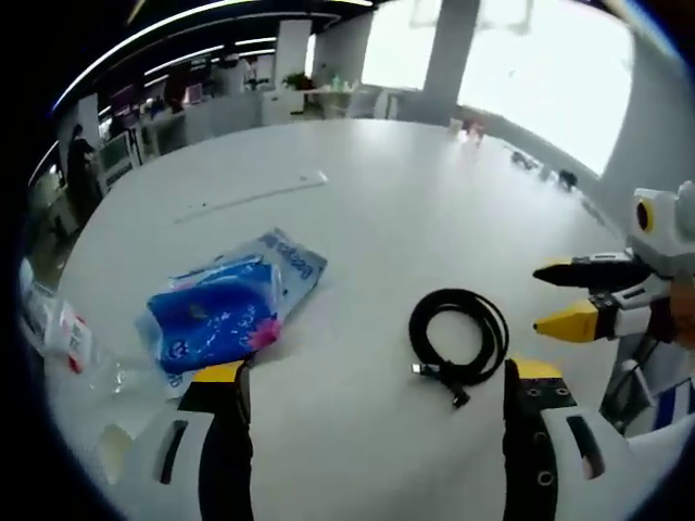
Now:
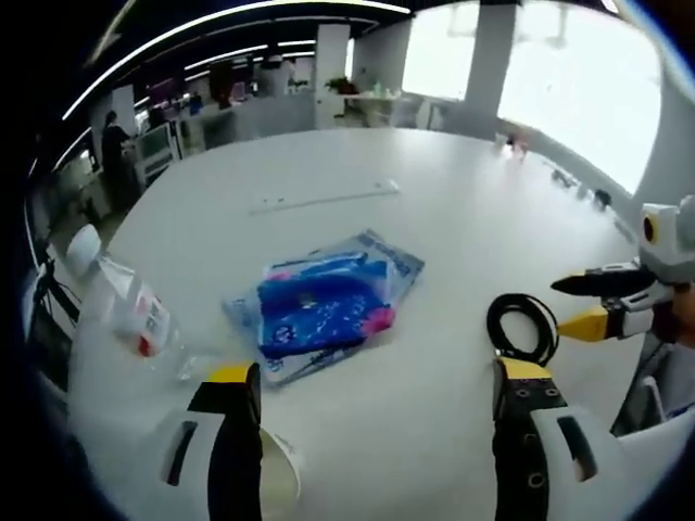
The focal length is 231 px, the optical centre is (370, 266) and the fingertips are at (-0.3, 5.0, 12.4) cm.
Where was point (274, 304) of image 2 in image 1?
[168, 318]
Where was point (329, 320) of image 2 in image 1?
[218, 333]
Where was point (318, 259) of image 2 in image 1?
[217, 267]
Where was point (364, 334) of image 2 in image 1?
[253, 348]
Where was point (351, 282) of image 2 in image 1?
[239, 290]
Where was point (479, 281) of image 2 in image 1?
[405, 277]
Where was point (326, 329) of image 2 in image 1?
[215, 343]
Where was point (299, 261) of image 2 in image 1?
[201, 269]
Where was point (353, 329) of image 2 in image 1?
[240, 343]
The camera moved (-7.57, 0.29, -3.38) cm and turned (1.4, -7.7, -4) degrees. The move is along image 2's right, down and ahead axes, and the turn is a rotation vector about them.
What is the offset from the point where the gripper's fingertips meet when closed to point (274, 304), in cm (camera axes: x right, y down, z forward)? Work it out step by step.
In image 1: (168, 318)
Lens distortion: too large to triangulate
Depth by eye ≈ 20.2 cm
Right of the camera ≈ -9.0 cm
Down from the camera ≈ 3.6 cm
From the fingertips = (right, down, depth) − fingertips = (-9.0, 3.6, 20.2) − (-0.3, 5.0, 12.4) = (-8.7, -1.4, 7.8) cm
Would closing now pinch that exact spot? no
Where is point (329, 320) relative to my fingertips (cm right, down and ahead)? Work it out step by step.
In image 1: (218, 333)
Lens distortion: too large to triangulate
Depth by eye ≈ 21.5 cm
Right of the camera ≈ -3.9 cm
Down from the camera ≈ 5.2 cm
From the fingertips = (right, down, depth) − fingertips = (-3.9, 5.2, 21.5) − (-0.3, 5.0, 12.4) = (-3.6, 0.2, 9.1) cm
Would closing now pinch that exact spot? no
